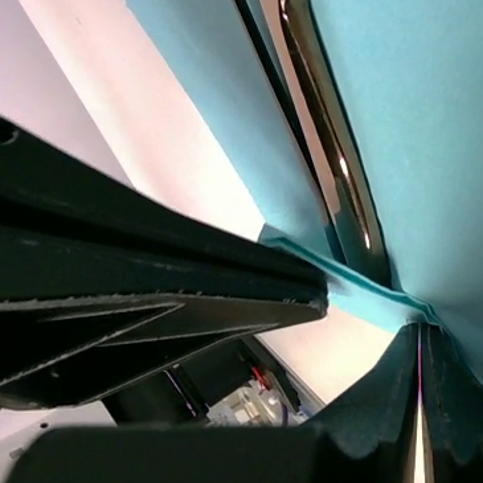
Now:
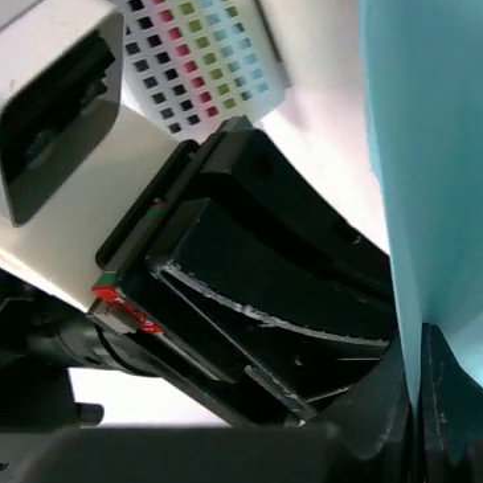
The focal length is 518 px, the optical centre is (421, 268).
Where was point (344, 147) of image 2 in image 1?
out of view
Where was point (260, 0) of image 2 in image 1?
out of view
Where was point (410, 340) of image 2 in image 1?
moved
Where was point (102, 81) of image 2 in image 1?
moved
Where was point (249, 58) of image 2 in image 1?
out of view
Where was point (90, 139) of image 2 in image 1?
out of view
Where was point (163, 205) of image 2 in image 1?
out of view
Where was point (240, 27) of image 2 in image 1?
out of view
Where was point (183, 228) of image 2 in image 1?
out of view
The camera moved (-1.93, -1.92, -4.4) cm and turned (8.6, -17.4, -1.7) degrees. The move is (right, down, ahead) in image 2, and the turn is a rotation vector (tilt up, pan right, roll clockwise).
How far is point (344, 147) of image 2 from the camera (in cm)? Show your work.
Same point in image 1: out of view, so can't triangulate
Depth by eye ≈ 33.9 cm
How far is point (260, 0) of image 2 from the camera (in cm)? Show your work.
Same point in image 1: out of view, so can't triangulate
Depth by eye ≈ 35.8 cm
